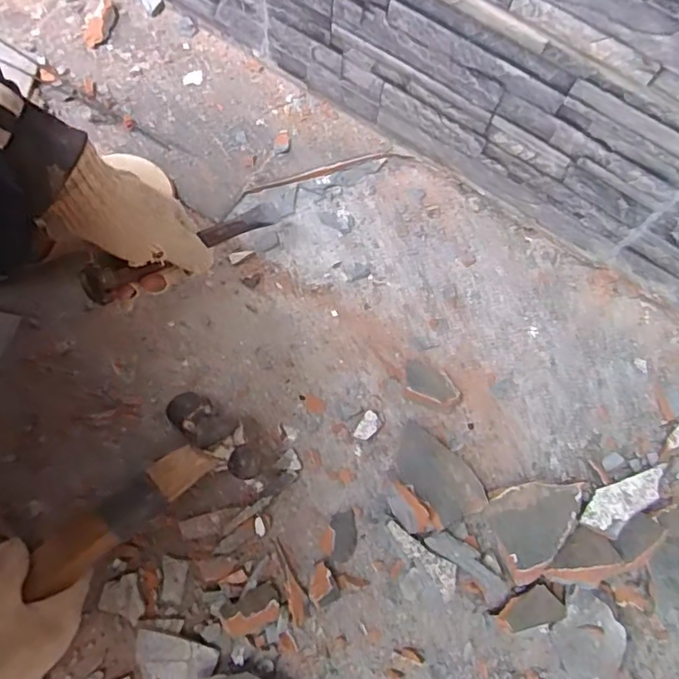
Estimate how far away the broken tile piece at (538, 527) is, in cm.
50.1
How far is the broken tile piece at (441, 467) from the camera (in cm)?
51.1
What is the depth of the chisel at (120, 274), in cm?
45.1
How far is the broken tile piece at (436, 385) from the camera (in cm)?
54.0
